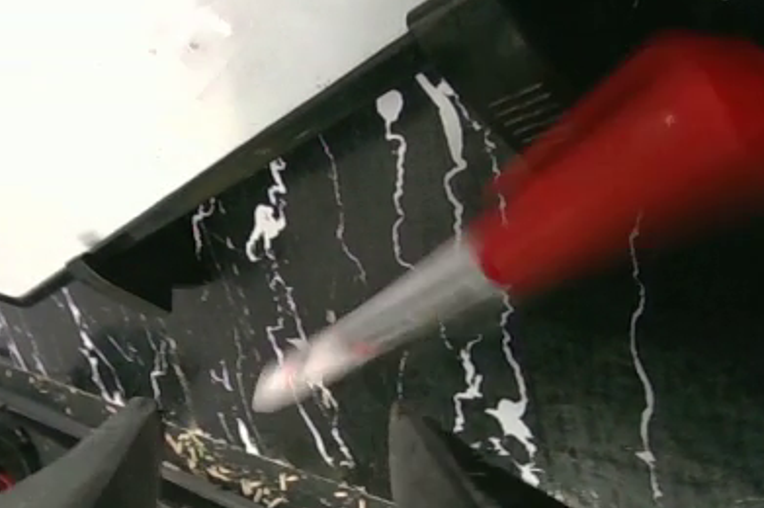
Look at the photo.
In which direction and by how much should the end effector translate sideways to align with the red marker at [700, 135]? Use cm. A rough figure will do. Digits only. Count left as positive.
-5

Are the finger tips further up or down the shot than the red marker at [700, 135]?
down

